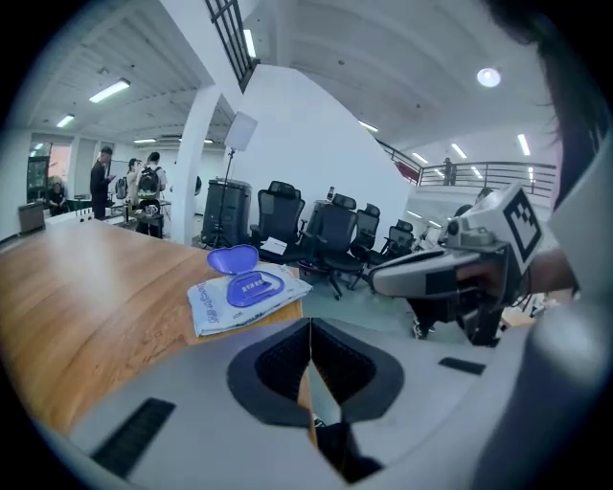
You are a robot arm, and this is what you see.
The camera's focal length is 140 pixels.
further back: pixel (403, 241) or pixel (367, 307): pixel (403, 241)
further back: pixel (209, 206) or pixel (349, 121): pixel (349, 121)
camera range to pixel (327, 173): 2.43 m
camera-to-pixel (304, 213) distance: 2.51 m
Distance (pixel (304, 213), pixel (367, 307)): 1.78 m
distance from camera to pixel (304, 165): 2.32 m
